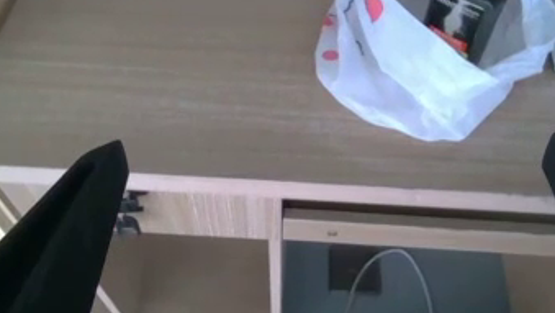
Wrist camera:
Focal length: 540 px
I want the one farther from the camera, the spot at x=313, y=235 or the spot at x=279, y=259.
(1) the spot at x=313, y=235 (2) the spot at x=279, y=259
-> 2
Which sits closer to the camera, the spot at x=483, y=259 or the bag at x=416, y=54, in this frame?
(1) the bag at x=416, y=54 (2) the spot at x=483, y=259
-> 1
Which is farther out, the spot at x=139, y=287 or the spot at x=364, y=48?
(1) the spot at x=139, y=287 (2) the spot at x=364, y=48
-> 1
Compute the depth of the spot at x=233, y=71 in camera coordinates.
(1) 55.6 cm (2) 91.3 cm
-> 1
How far is the spot at x=48, y=149 from where the picture was taken?
(1) 49.3 cm (2) 155.8 cm (3) 87.6 cm
-> 1
